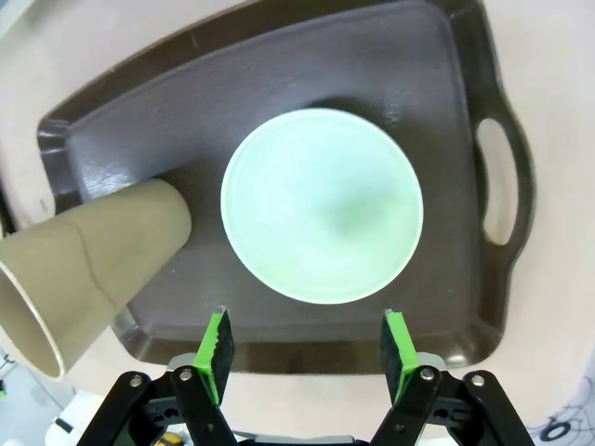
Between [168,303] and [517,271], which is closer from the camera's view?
[517,271]

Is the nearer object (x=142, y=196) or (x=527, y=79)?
(x=527, y=79)

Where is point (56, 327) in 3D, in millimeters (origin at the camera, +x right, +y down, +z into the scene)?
(-121, 49, 141)

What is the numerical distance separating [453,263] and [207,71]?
0.747 feet

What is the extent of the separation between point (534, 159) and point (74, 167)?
424 mm

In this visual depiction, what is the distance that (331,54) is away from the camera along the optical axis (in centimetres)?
19.4

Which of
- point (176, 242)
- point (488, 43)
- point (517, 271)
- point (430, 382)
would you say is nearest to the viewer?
point (430, 382)

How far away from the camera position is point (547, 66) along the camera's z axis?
0.480 feet

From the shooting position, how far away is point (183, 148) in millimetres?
261

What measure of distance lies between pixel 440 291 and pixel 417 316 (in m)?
0.029

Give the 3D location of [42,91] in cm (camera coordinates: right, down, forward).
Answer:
(-29.2, -16.8, 29.8)

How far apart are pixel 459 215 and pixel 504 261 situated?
0.164ft

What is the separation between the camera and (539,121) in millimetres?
163

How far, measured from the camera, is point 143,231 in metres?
0.224

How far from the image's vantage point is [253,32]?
0.203 metres

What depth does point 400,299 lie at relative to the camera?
0.250m

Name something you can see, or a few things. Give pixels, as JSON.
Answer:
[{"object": "mint bowl", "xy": [322, 203]}]

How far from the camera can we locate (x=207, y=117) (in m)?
0.243
